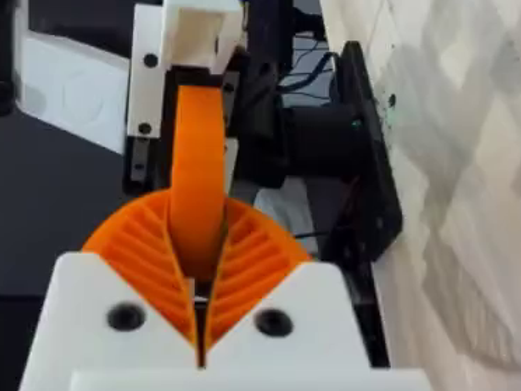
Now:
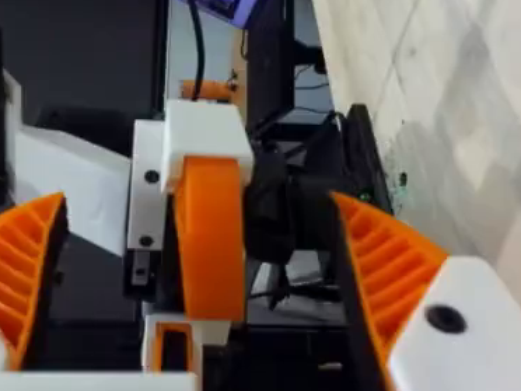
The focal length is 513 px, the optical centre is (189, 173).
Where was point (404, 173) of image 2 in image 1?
[393, 94]
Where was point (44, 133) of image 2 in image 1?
[49, 38]
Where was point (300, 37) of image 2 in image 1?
[299, 5]
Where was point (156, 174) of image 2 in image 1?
[154, 57]
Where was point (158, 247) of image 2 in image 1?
[156, 135]
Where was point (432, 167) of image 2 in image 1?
[418, 81]
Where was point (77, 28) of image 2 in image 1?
[80, 13]
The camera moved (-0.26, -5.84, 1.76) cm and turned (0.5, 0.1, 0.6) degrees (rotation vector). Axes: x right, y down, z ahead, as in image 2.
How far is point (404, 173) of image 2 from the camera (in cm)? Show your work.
In image 1: (393, 94)
Lens distortion: small
Corrected for the turn = (393, 94) rotated by (-0.5, -0.1, -0.6) degrees = (391, 97)
Shift in y = 97 - 173 = -76 px
Pixels from centre = 97 - 173 = -76 px
Depth = (focal length * move down - pixels from centre * move ahead) / shift = (513 * (-5.84) - (-76) * 1.76) / (-76) = (-2995.92 - (-133.76)) / (-76) = -2862.16 / (-76) = 37.7 cm
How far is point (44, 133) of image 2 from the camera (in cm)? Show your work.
In image 1: (49, 38)
Lens distortion: small
Corrected for the turn = (49, 38) rotated by (-0.5, -0.1, -0.6) degrees = (47, 44)
Shift in y = 44 - 133 = -89 px
Pixels from centre = 44 - 173 = -129 px
Depth = (focal length * move down - pixels from centre * move ahead) / shift = (513 * (-5.84) - (-129) * 1.76) / (-89) = (-2995.92 - (-227.04)) / (-89) = -2768.88 / (-89) = 31.1 cm
